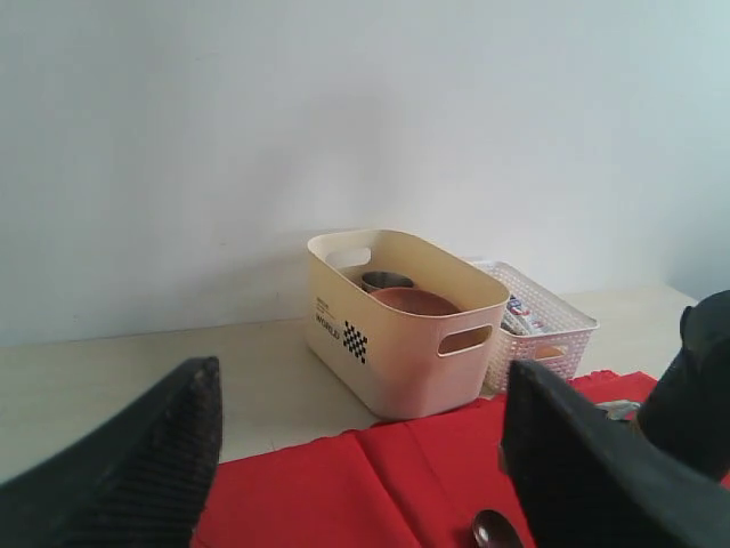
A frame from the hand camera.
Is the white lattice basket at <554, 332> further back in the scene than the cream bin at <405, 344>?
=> yes
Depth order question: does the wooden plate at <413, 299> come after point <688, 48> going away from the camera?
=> no
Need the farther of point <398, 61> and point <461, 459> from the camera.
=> Farther: point <398, 61>
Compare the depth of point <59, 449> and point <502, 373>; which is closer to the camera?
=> Should be point <59, 449>.
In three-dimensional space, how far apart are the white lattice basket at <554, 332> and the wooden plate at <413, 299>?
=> That's roughly 6.8 in.
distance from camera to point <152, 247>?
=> That's 26.9 in.
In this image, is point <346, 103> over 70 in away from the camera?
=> no
